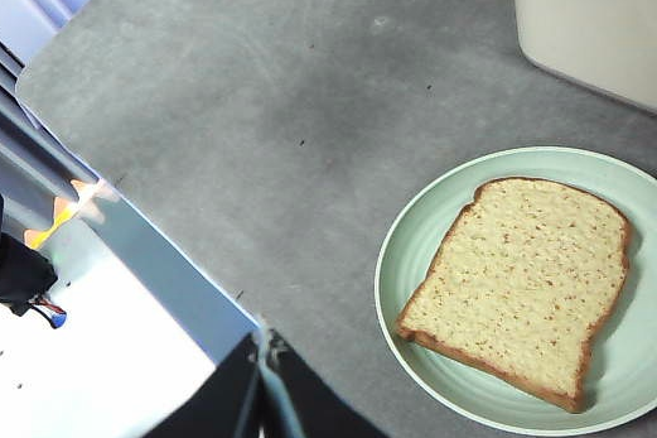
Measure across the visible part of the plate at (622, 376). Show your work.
Actual size ≈ 19.2 cm
Edge pixels: (515, 149), (515, 432)
Size in pixels = 432 - 149 = 283 px
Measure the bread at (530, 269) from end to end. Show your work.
Actual size ≈ 13.8 cm
Edge pixels: (486, 370), (568, 185)
Size in pixels = √((568 - 486)² + (370 - 185)²) = 202 px
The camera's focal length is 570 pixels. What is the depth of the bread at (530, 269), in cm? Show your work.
Depth = focal length × actual size / size in pixels = 570 × 13.8 / 202 = 38.9 cm
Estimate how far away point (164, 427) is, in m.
0.086
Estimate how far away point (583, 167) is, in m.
0.384
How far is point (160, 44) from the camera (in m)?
0.687
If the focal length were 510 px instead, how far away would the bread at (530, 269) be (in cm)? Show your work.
Depth = focal length × actual size / size in pixels = 510 × 13.8 / 202 = 34.8 cm
